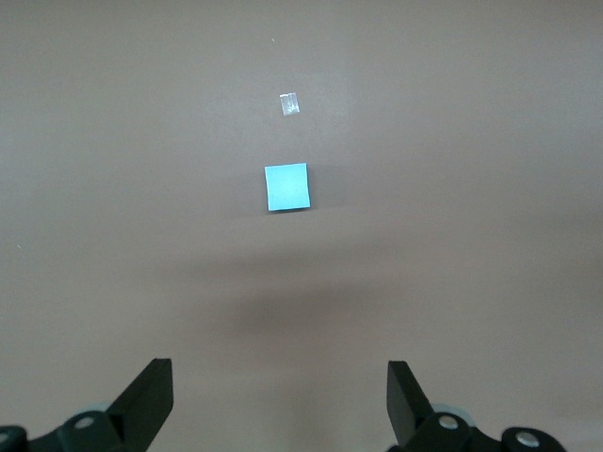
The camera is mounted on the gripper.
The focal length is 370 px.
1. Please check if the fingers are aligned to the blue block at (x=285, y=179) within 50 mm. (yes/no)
no
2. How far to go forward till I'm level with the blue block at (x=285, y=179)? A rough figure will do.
396 mm
